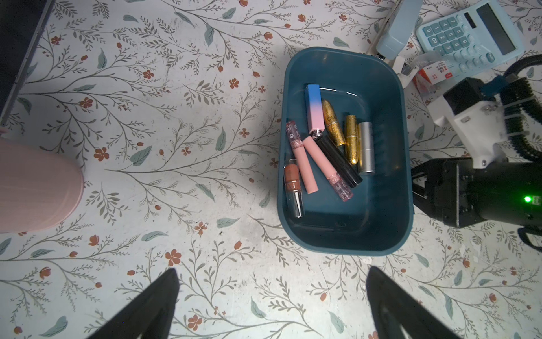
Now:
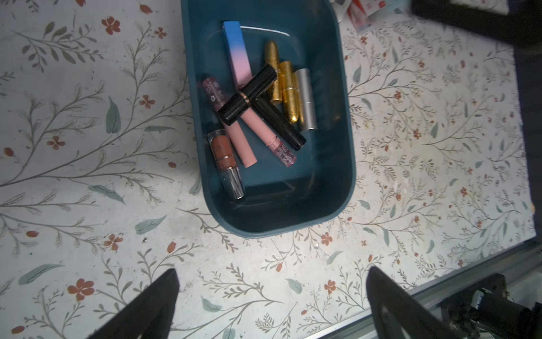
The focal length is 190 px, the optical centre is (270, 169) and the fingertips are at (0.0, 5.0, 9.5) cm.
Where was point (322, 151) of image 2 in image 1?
[378, 194]
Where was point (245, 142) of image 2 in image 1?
[310, 172]
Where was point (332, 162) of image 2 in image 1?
[387, 205]
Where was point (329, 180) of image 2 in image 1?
[382, 221]
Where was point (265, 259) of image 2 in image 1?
[311, 284]
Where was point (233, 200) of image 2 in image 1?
[292, 219]
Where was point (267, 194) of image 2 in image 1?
[322, 221]
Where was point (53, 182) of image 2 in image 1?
[177, 176]
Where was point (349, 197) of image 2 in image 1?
[402, 241]
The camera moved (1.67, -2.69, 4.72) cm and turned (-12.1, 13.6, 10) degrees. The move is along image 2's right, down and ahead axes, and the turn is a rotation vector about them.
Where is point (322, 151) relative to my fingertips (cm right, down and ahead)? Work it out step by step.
Match in image 1: (378, 194)
Lens distortion: small, but non-square pixels can throw off triangulation
Depth: about 26.0 cm
Right of the camera: about 7.0 cm
Down from the camera: about -2.3 cm
From the fingertips = (right, down, depth) - fingertips = (7.0, -2.3, 26.0) - (0.0, 5.0, 9.5) = (7.0, -7.3, 16.5) cm
Would closing now pinch that exact spot? no
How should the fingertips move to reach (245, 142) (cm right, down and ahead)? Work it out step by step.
Match in image 1: (310, 172)
Lens distortion: small
Corrected for the turn = (310, 172) rotated by (12.1, -13.6, -10) degrees = (261, 129)
Parallax in x = 261 - 245 = 16 px
Pixels from centre = 261 - 270 = -9 px
Depth = (focal length * move right - pixels from centre * move ahead) / parallax = (190 * 1.67 - (-9) * 4.72) / 16 = (317.3 - (-42.48)) / 16 = 359.78 / 16 = 22.5 cm
Right of the camera: about -3.0 cm
Down from the camera: about -3.0 cm
From the fingertips = (right, down, depth) - fingertips = (-3.0, -3.0, 22.5) - (0.0, 5.0, 9.5) = (-3.0, -8.0, 13.0) cm
Would closing now pinch that exact spot? no
